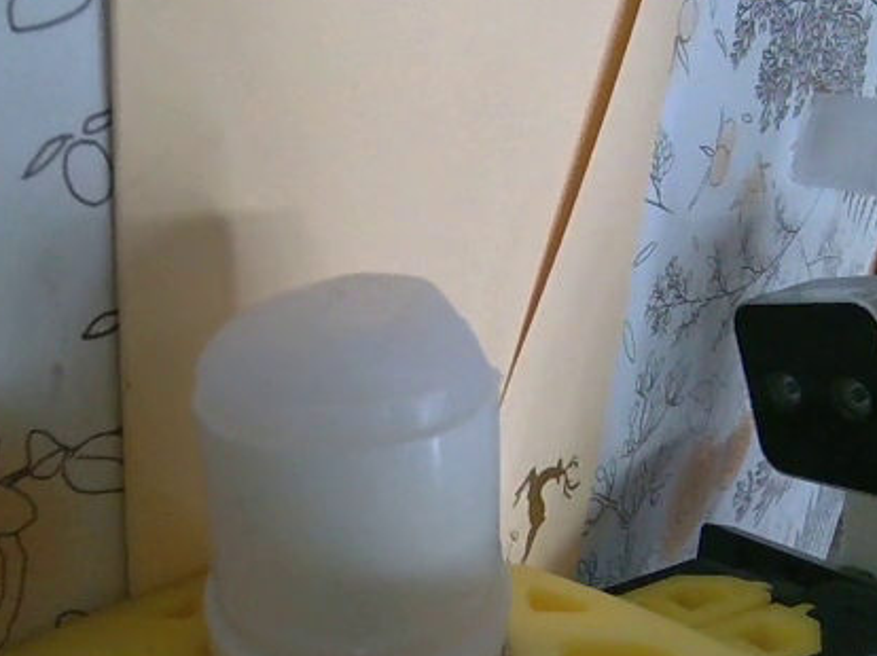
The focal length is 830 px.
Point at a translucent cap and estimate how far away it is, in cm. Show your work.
Pixel: (852, 142)
Edge pixels: (848, 191), (863, 97)
Size in pixels = sqrt((863 - 848)^2 + (191 - 97)^2) = 95 px
True size ≈ 2.5 cm
Distance from the camera = focal length * true size / size in pixels = 830 * 2.5 / 95 = 21.8 cm
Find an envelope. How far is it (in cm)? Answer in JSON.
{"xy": [365, 75], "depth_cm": 8.8}
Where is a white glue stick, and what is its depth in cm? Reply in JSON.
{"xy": [348, 498], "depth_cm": 5.3}
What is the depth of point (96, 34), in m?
0.07
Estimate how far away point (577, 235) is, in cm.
13.3
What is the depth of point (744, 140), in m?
0.19
